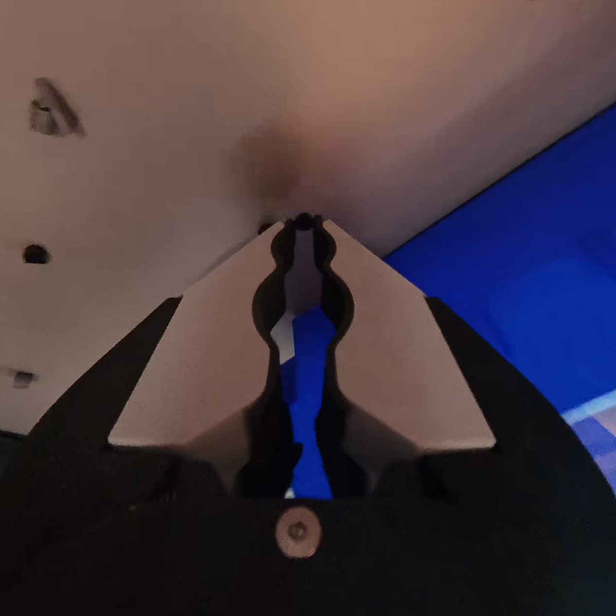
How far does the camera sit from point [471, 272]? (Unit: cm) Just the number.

16.1

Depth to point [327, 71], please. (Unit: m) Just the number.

0.124

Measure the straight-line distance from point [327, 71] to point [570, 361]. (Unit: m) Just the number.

0.120

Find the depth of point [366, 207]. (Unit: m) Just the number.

0.173

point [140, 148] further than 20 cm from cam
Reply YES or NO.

NO.

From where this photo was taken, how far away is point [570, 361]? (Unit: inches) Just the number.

4.8

